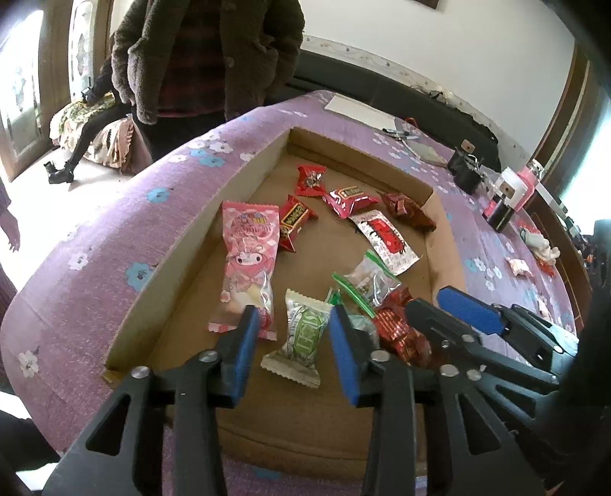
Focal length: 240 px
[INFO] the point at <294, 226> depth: 174 millimetres
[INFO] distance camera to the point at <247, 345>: 91 millimetres
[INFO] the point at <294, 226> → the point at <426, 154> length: 450 millimetres
